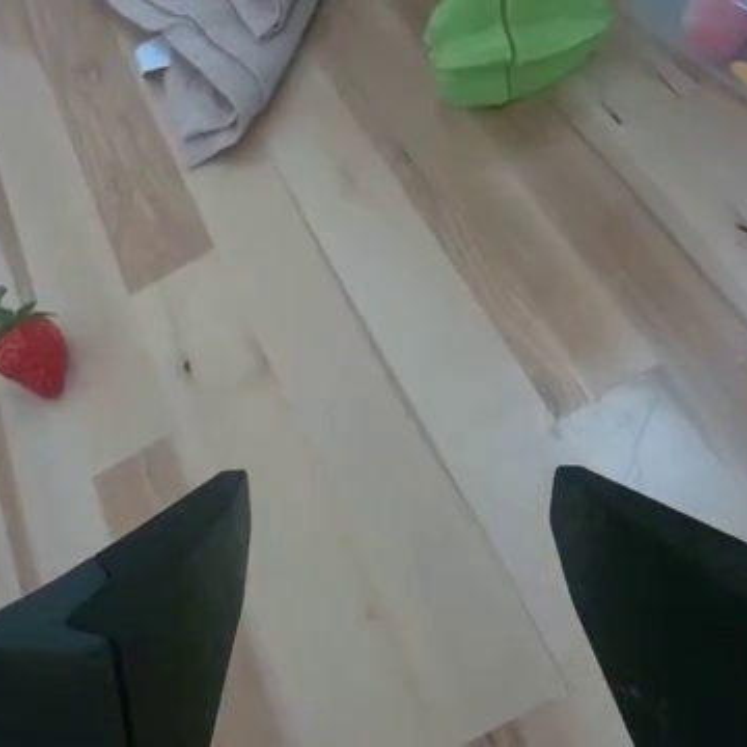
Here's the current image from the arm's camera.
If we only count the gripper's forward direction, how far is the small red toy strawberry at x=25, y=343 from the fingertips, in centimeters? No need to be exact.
18 cm

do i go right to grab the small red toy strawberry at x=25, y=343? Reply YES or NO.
NO

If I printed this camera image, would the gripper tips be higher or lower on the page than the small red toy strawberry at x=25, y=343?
lower

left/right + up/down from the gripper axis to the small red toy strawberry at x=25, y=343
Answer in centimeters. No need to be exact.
left by 15 cm, down by 3 cm

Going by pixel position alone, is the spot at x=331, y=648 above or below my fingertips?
below

